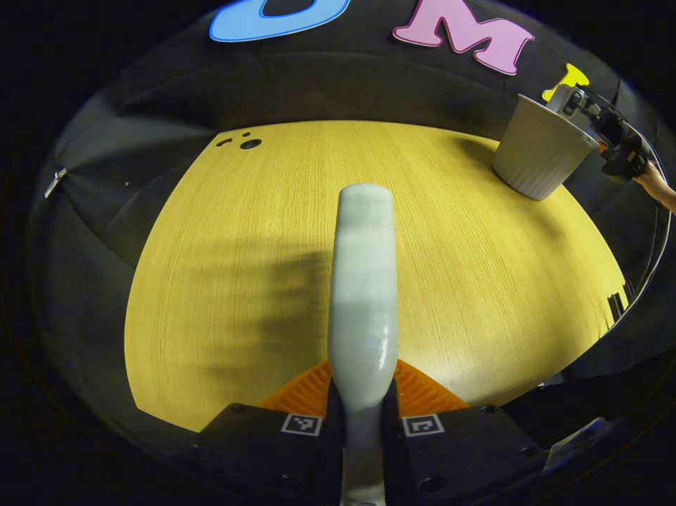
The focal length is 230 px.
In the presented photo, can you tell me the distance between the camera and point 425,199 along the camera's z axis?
0.344 metres

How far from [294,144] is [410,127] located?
1.099ft

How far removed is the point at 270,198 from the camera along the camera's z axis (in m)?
0.345

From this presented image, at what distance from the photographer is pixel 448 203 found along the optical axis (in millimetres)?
340

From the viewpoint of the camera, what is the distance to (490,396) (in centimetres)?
16.5

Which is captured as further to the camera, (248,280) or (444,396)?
(248,280)

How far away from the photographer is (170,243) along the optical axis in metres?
0.297

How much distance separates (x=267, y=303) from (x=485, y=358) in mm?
265

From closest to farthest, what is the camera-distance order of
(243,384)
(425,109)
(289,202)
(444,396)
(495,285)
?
(444,396) < (243,384) < (495,285) < (289,202) < (425,109)

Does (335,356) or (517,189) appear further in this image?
(517,189)

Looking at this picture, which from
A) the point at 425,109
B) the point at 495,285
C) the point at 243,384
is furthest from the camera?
the point at 425,109

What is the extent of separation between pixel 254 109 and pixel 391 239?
61.9cm

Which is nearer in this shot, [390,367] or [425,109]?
[390,367]

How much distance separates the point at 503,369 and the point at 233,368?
12.29 inches

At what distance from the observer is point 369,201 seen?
0.450 ft

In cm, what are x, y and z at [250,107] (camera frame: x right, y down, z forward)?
(-25.3, -45.0, 46.5)

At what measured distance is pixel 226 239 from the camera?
0.298 meters

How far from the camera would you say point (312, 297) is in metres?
0.248

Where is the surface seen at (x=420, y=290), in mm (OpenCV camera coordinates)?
(96, 51, 251)

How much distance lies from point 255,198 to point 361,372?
33.5 cm

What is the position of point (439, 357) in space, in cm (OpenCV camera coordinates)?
(10.7, 13.0, 20.2)

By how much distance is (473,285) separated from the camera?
252 millimetres

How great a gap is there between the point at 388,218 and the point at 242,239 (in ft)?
0.760
